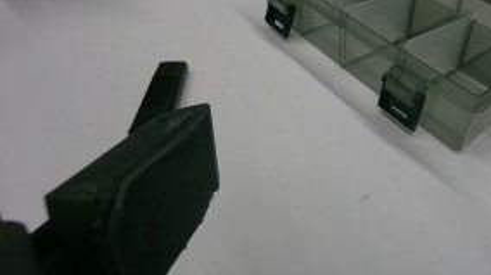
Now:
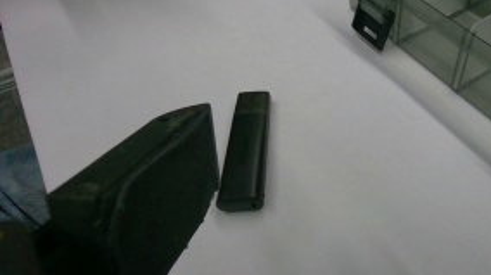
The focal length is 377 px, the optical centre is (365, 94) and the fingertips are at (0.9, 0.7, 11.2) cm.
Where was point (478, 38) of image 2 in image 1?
[350, 18]
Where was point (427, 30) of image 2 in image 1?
[330, 25]
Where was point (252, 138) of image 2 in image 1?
[165, 95]
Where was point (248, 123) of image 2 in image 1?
[163, 84]
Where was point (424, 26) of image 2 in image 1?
[327, 22]
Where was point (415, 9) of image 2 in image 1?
[310, 2]
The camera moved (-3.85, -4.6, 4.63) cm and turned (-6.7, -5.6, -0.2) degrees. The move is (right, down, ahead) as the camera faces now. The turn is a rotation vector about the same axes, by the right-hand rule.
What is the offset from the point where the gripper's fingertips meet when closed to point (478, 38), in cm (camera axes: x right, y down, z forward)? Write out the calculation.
Same point in image 1: (350, 18)
Lens distortion: small
Without the rotation = (350, 18) rotated by (6.7, 5.6, 0.2) degrees = (387, -29)
Shift in x = 387 - 478 = -91 px
Pixels from centre = 387 - 365 = 22 px
Depth = (focal length × move right - pixels from centre × move ahead) / shift = (377 × (-3.85) - 22 × 4.63) / (-91) = (-1451.45 - 101.86) / (-91) = -1553.31 / (-91) = 17.1 cm
Right of the camera = (x - centre x) × depth / focal length = (478 - 365) × 17.1 / 377 = 5.1 cm
Down from the camera = (y - centre y) × depth / focal length = (38 - 94) × 17.1 / 377 = -2.5 cm
From the fingertips = (right, down, depth) - fingertips = (5.1, -2.5, 17.1) - (0.9, 0.7, 11.2) = (4.2, -3.2, 5.9) cm
Between the fingers? no
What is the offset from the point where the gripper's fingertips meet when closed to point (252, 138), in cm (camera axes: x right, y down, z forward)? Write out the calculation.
Same point in image 1: (165, 95)
Lens distortion: small
Without the rotation = (165, 95) rotated by (6.7, 5.6, 0.2) degrees = (209, 51)
Shift in y = 51 - 138 = -87 px
Pixels from centre = 51 - 94 = -43 px
Depth = (focal length × move down - pixels from centre × move ahead) / shift = (377 × (-4.6) - (-43) × 4.63) / (-87) = (-1734.2 - (-199.09)) / (-87) = -1535.11 / (-87) = 17.6 cm
Right of the camera = (x - centre x) × depth / focal length = (252 - 365) × 17.6 / 377 = -5.3 cm
Down from the camera = (y - centre y) × depth / focal length = (138 - 94) × 17.6 / 377 = 2.1 cm
From the fingertips = (right, down, depth) - fingertips = (-5.3, 2.1, 17.6) - (0.9, 0.7, 11.2) = (-6.2, 1.4, 6.4) cm
Between the fingers? no
